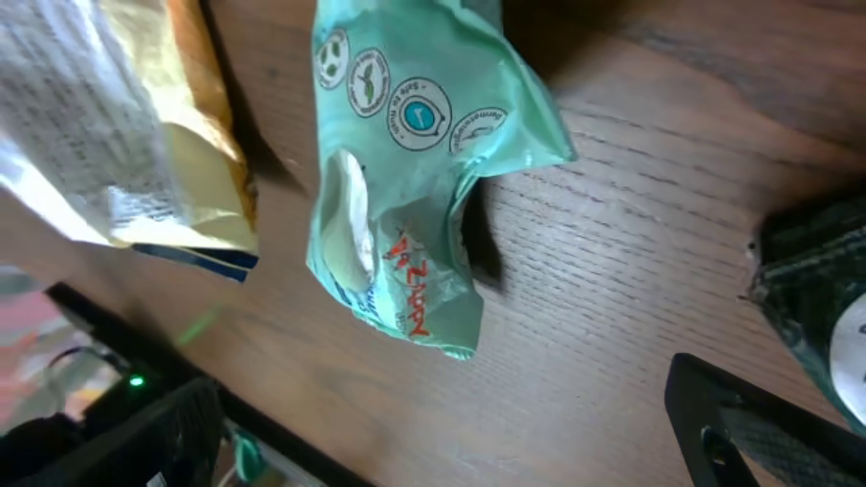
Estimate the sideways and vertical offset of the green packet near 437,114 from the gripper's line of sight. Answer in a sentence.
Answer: Getting the TCP in line with the green packet near 437,114 takes 0.1 in to the right and 2.3 in up.
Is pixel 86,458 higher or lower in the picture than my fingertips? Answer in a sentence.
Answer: Pixel 86,458 is lower in the picture.
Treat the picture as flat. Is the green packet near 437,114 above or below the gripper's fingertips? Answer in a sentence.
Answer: The green packet near 437,114 appears above the gripper's fingertips in the picture.
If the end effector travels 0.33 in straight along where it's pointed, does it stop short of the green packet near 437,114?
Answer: Yes.
